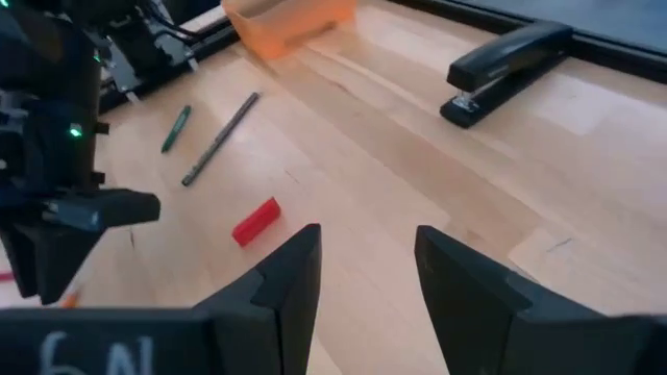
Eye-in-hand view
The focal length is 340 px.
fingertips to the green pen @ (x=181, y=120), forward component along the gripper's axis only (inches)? 13.9 in.
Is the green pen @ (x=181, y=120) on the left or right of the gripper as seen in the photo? Left.
